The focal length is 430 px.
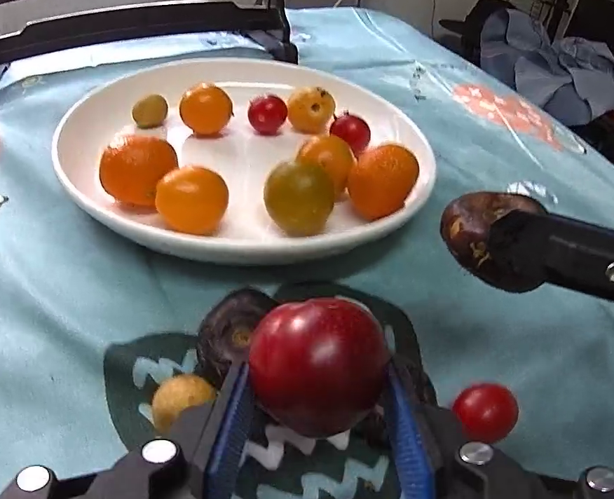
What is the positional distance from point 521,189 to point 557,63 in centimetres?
99.2

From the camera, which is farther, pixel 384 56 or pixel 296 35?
pixel 296 35

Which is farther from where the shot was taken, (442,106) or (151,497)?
(442,106)

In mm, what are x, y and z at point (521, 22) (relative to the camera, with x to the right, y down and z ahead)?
(614, -659, 1006)

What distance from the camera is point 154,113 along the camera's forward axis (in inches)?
11.84

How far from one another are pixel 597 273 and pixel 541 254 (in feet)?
0.059

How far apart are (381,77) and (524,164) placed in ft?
0.629

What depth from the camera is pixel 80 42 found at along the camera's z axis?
38.8 cm

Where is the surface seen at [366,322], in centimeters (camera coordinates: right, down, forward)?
(1.6, 1.9, 11.3)

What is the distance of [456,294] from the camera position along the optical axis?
0.234 metres

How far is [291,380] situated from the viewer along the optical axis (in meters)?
0.103

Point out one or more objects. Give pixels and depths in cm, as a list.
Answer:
- red plum [318,364]: 10.3 cm

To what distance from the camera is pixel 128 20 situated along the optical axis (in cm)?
40.2

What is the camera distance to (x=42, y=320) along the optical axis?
0.579ft

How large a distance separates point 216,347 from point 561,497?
0.137m

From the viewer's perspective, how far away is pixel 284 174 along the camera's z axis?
0.730 ft

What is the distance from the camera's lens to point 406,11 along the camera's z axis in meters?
1.184

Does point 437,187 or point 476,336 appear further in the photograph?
point 437,187
